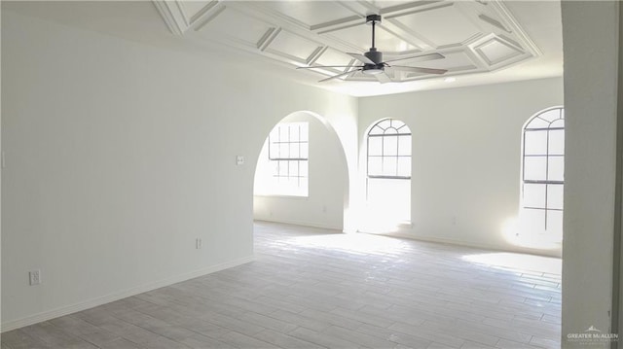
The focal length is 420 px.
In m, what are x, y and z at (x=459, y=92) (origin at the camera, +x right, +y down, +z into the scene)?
(2.48, -1.37, 7.04)

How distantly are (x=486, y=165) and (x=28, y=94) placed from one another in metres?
6.20

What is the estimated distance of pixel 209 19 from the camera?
385 cm

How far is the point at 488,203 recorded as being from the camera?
22.5 feet

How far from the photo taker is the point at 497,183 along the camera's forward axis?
675cm

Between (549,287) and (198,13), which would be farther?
(549,287)

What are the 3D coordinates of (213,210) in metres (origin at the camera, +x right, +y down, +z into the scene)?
(-1.23, 0.45, 5.28)

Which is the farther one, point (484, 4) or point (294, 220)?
point (294, 220)

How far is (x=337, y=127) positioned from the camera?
7.58 meters

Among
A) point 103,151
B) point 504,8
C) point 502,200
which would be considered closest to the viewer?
point 504,8

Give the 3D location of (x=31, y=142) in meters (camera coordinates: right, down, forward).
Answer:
(-2.40, -0.28, 3.61)

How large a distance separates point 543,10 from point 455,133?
372 cm

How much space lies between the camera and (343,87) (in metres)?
7.02

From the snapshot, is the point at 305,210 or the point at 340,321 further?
the point at 305,210

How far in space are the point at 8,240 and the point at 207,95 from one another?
2.55 m

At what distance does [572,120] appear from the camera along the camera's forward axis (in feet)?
2.84

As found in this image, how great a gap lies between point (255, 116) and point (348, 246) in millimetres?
2639

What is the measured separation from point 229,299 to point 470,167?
463 cm

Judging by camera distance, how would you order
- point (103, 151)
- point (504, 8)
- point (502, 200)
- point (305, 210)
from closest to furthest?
point (504, 8) → point (103, 151) → point (502, 200) → point (305, 210)

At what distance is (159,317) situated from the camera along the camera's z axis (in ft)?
12.4

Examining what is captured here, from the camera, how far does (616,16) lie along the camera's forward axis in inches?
32.5

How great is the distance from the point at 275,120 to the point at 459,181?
10.9ft

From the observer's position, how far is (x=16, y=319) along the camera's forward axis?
3.51m
